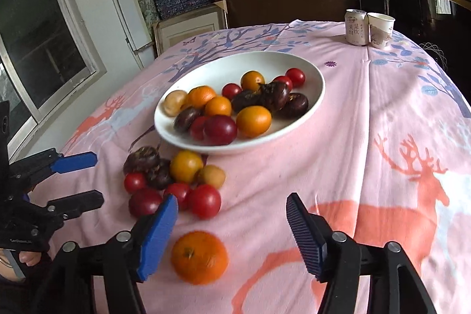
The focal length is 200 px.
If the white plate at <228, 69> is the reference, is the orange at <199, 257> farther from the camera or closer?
closer
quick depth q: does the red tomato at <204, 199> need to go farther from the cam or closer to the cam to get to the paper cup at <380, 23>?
farther
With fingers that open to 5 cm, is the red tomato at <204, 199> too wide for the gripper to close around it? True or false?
false
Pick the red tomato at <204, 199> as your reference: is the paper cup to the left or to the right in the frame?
right
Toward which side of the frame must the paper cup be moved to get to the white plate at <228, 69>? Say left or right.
left
